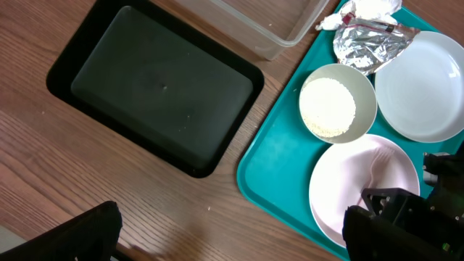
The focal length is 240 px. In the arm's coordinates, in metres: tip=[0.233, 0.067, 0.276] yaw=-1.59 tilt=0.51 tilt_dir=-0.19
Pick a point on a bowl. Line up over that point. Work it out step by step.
Bowl: pixel (341, 72)
Spot straight below the gripper: (214, 159)
Error right in the image ≈ 0.192 m
Error up in the image ≈ 0.138 m
Image right, in the arm's axes = (cos(yaw), sin(yaw)) = (cos(-1.59), sin(-1.59)) = (-0.019, -1.000)
Image up, in the arm's axes = (-sin(yaw), cos(yaw)) = (1.000, -0.019)
Move = error right × image right + error up × image up = 0.192 × (-0.019, -1.000) + 0.138 × (1.000, -0.019) = (0.134, -0.195) m
Target = tip + move = (0.233, 0.067) + (0.134, -0.195) = (0.367, -0.128) m
Distance to move = √(0.134² + (-0.195)²) = 0.237 m
Lined up before the move (within 0.02 m)? 0.237 ≥ 0.02, so no
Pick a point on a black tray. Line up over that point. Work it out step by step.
Black tray: pixel (141, 72)
Spot straight below the gripper: (214, 159)
Error right in the image ≈ -0.118 m
Error up in the image ≈ 0.137 m
Image right, in the arm's axes = (cos(yaw), sin(yaw)) = (cos(-1.59), sin(-1.59)) = (-0.019, -1.000)
Image up, in the arm's axes = (-sin(yaw), cos(yaw)) = (1.000, -0.019)
Move = error right × image right + error up × image up = -0.118 × (-0.019, -1.000) + 0.137 × (1.000, -0.019) = (0.139, 0.115) m
Target = tip + move = (0.233, 0.067) + (0.139, 0.115) = (0.372, 0.182) m
Distance to move = √(0.139² + 0.115²) = 0.180 m
Lined up before the move (within 0.02 m)? 0.180 ≥ 0.02, so no
